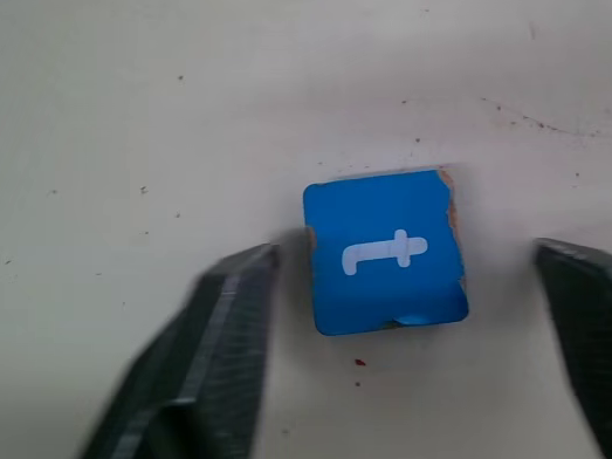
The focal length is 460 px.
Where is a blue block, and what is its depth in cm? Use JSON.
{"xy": [387, 268], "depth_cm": 9.8}
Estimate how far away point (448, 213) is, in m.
0.100
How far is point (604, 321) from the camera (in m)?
0.075
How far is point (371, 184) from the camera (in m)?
0.102
